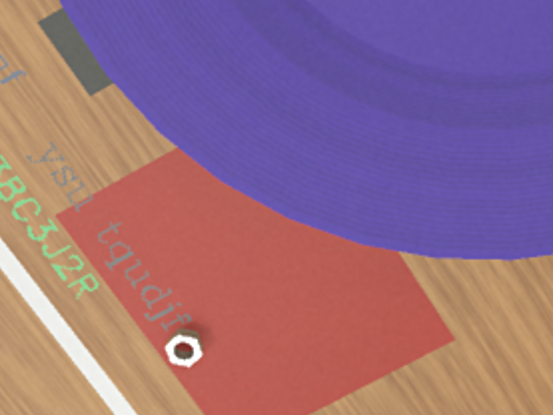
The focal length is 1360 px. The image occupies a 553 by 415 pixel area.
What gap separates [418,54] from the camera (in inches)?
15.10

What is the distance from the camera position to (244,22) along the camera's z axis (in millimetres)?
377

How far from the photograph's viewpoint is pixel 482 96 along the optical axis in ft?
1.266

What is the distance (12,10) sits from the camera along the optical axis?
38.9 centimetres

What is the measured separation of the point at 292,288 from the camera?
423 millimetres

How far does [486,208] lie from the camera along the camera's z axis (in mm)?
393

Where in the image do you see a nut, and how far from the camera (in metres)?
(184, 356), 0.432 metres

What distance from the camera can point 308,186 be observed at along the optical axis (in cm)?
39.2
